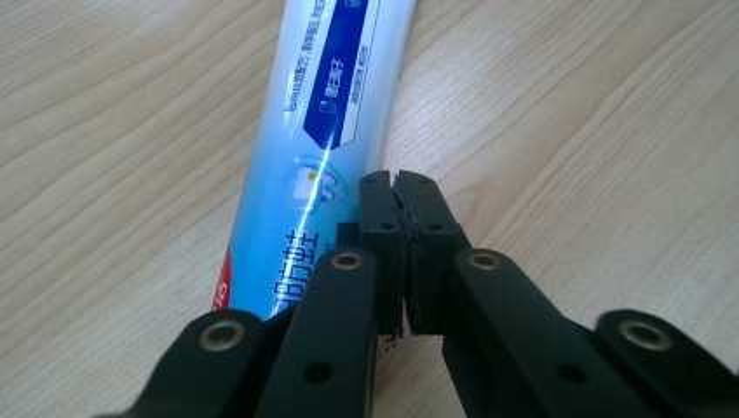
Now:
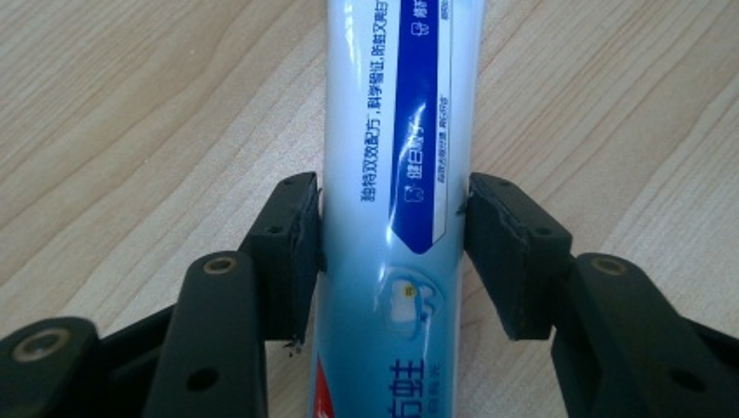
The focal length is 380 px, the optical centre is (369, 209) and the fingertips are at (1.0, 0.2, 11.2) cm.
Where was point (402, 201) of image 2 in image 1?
[316, 110]
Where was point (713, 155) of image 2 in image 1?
[612, 136]
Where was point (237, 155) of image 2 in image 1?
[199, 104]
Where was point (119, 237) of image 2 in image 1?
[78, 161]
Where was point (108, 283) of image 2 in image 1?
[59, 198]
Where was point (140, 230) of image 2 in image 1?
[99, 156]
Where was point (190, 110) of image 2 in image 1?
[165, 67]
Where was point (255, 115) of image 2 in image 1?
[219, 75]
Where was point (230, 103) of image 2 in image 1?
[200, 64]
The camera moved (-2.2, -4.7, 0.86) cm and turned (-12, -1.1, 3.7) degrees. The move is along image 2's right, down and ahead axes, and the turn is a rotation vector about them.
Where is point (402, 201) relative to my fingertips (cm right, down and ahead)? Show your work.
In image 1: (316, 110)
Lens distortion: small
With the camera's turn undone = (316, 110) rotated by (12, 1.1, -3.7) degrees = (310, 23)
Disparity in y = 23 - 201 = -178 px
Pixels from centre = 23 - 209 = -186 px
Depth = (focal length · move down - pixels from centre · move ahead) / disparity = (380 · (-4.7) - (-186) · 0.86) / (-178) = (-1786 - (-159.96)) / (-178) = -1626.04 / (-178) = 9.1 cm
Right of the camera = (x - centre x) · depth / focal length = (402 - 369) · 9.1 / 380 = 0.8 cm
Down from the camera = (y - centre y) · depth / focal length = (201 - 209) · 9.1 / 380 = -0.2 cm
From the fingertips = (right, down, depth) - fingertips = (0.8, -0.2, 9.1) - (1.0, 0.2, 11.2) = (-0.2, -0.4, -2.1) cm
Between the fingers? yes
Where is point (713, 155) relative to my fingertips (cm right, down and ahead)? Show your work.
In image 1: (612, 136)
Lens distortion: small
With the camera's turn undone = (612, 136) rotated by (12, 1.1, -3.7) degrees = (632, 29)
Disparity in y = 29 - 155 = -126 px
Pixels from centre = 29 - 209 = -180 px
Depth = (focal length · move down - pixels from centre · move ahead) / disparity = (380 · (-4.7) - (-180) · 0.86) / (-126) = (-1786 - (-154.8)) / (-126) = -1631.2 / (-126) = 12.9 cm
Right of the camera = (x - centre x) · depth / focal length = (713 - 369) · 12.9 / 380 = 11.7 cm
Down from the camera = (y - centre y) · depth / focal length = (155 - 209) · 12.9 / 380 = -1.8 cm
From the fingertips = (right, down, depth) - fingertips = (11.7, -1.8, 12.9) - (1.0, 0.2, 11.2) = (10.7, -2.0, 1.7) cm
Between the fingers? no
